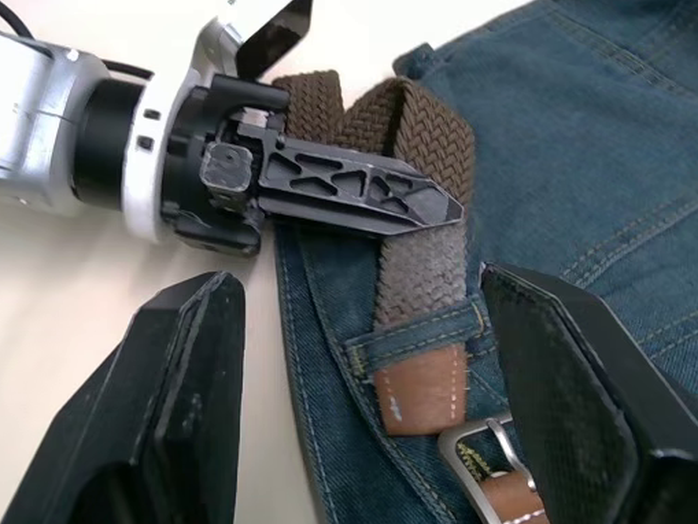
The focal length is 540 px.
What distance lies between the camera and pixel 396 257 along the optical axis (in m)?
0.194

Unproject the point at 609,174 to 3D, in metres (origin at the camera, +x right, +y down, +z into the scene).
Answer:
(0.112, -0.038, 0.231)

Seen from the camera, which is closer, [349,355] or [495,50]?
[349,355]

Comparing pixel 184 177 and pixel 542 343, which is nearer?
pixel 542 343

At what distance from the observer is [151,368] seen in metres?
0.064

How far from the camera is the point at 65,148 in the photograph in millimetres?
172

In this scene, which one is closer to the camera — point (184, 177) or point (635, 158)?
point (184, 177)

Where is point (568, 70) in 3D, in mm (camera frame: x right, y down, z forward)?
(112, -98, 271)

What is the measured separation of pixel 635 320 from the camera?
194 mm

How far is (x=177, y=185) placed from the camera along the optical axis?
17.6cm

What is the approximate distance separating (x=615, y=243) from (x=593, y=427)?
16.7 centimetres

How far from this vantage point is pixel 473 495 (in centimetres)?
15.7

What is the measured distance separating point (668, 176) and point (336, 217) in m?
0.147

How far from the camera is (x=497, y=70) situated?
0.271 meters

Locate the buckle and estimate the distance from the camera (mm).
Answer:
(490, 460), 164 mm

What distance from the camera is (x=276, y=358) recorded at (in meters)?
0.192

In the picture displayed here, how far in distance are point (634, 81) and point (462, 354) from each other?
180 millimetres

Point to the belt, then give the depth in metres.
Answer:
[425,273], 0.191 metres

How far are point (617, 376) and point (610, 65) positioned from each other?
25.8 centimetres
